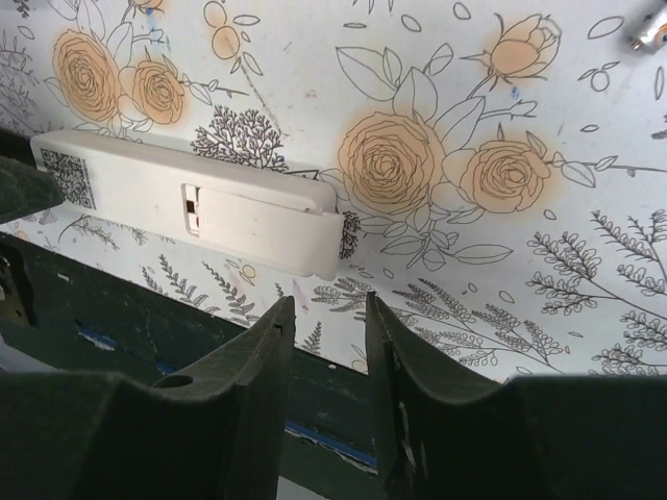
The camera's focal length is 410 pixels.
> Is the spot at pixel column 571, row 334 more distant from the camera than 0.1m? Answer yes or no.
Yes.
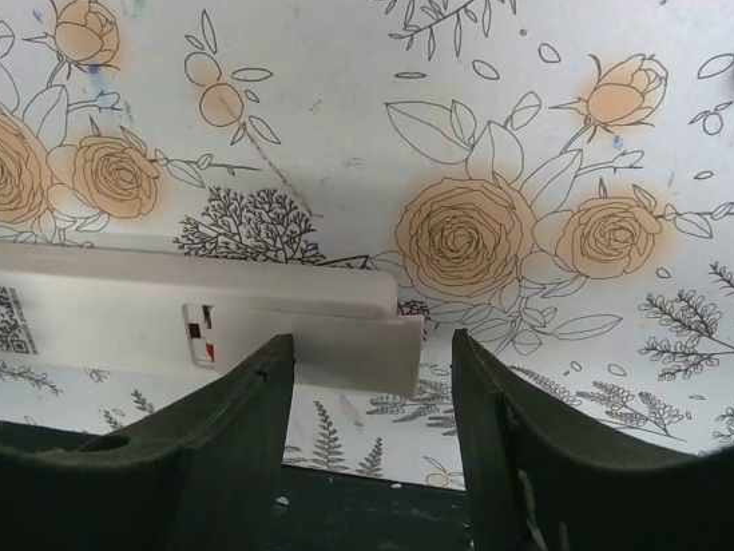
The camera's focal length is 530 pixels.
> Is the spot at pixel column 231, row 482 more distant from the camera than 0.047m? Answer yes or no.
Yes.
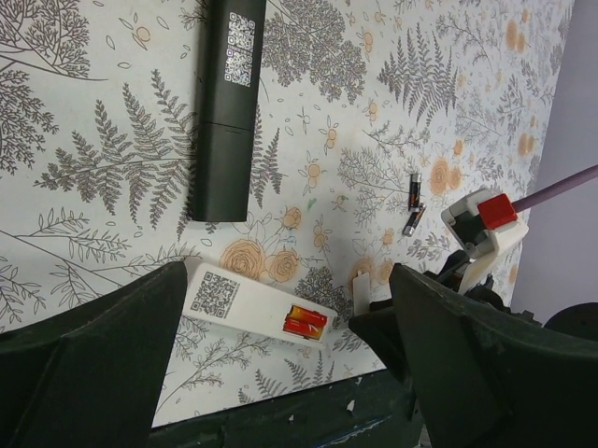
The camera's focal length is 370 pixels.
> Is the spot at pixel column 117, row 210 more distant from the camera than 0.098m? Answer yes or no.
Yes.
